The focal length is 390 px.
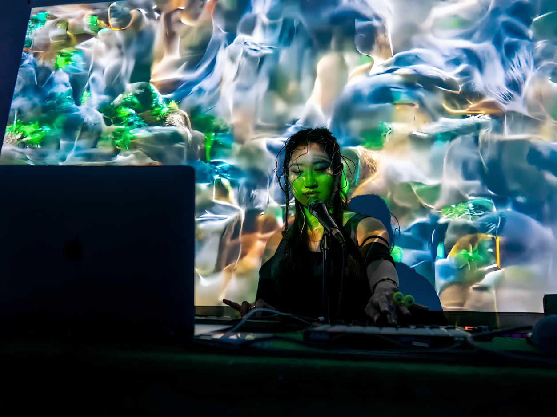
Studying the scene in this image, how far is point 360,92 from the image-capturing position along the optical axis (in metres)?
2.61

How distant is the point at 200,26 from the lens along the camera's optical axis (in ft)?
9.56

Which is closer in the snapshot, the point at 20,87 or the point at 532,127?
the point at 532,127

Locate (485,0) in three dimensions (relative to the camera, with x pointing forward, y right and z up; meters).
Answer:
(2.50, 1.35, 1.36)

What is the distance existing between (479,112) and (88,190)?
2486 mm

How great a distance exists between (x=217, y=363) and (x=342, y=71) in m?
2.54

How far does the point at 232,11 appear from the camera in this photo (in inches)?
113

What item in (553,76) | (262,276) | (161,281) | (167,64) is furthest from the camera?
(167,64)

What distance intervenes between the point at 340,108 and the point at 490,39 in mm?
1053

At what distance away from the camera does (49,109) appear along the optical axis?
3.07 m

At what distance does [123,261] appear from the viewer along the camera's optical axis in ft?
1.95

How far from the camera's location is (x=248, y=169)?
108 inches

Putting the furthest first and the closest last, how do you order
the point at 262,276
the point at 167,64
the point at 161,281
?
1. the point at 167,64
2. the point at 262,276
3. the point at 161,281

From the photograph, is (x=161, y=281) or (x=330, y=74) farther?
(x=330, y=74)

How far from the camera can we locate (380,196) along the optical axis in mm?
2519

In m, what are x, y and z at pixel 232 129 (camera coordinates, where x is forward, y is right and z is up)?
(2.78, -0.33, 0.56)

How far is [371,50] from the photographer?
2635 millimetres

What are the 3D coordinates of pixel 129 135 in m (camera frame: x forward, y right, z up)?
(2.91, -1.10, 0.54)

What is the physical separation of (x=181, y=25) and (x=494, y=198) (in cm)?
251

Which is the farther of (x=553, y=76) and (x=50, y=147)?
(x=50, y=147)

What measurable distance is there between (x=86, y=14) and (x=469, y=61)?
287 cm

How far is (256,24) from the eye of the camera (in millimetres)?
2821

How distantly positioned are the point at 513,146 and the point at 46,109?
3.34 metres
